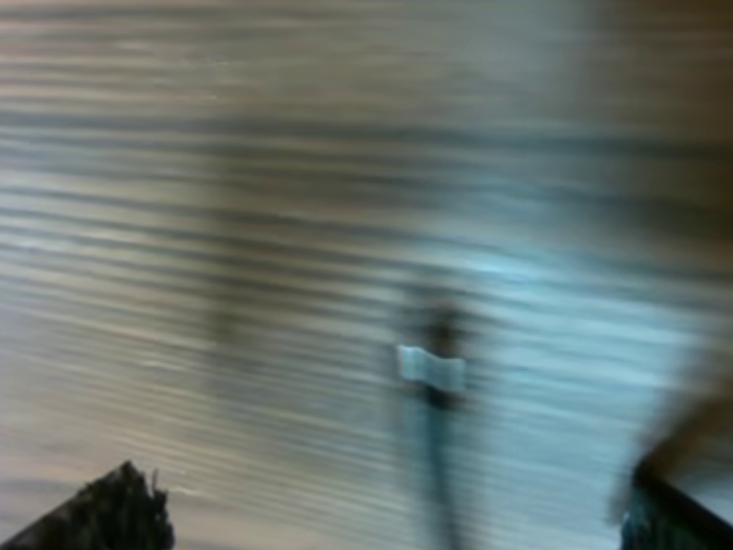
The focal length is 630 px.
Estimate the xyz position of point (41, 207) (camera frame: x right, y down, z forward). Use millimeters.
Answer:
(-53, -11, 106)

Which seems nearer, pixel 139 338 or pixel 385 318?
pixel 385 318

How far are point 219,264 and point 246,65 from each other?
0.108 feet

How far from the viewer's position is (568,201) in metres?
0.073

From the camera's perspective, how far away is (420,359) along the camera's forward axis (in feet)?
0.313

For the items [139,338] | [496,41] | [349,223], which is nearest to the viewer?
[496,41]

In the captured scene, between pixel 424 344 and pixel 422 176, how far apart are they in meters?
0.027

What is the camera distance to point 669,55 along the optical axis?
2.37 inches

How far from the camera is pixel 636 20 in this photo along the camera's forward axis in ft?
0.196

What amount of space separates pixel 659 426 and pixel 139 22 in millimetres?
87

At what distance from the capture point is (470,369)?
0.305ft

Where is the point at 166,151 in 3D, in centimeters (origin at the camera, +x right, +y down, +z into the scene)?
(-2.8, -1.7, 9.0)

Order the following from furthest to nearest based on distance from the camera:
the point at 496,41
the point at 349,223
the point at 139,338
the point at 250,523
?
the point at 250,523 > the point at 139,338 > the point at 349,223 > the point at 496,41

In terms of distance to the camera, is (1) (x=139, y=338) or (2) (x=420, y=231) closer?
(2) (x=420, y=231)

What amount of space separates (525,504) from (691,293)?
0.050 meters

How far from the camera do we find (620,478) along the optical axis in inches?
3.73

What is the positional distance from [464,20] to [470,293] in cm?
3.5

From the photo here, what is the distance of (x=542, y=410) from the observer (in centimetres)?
9.2

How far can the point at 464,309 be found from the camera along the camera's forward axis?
0.087 m

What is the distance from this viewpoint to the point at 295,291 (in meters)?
0.096

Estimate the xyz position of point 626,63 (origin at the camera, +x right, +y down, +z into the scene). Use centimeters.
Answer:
(2.6, -2.1, 6.2)

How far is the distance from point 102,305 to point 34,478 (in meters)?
0.082

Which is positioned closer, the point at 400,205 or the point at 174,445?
the point at 400,205
